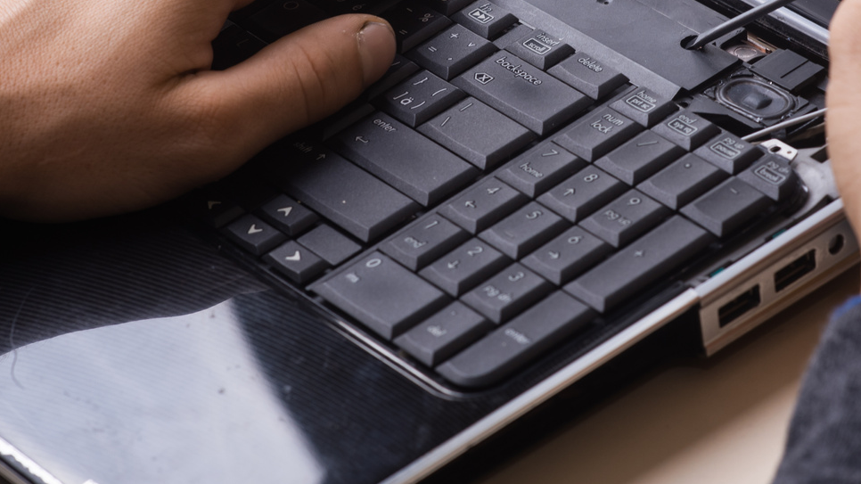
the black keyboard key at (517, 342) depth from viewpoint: 46.9 centimeters
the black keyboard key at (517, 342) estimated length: 3.5 centimeters
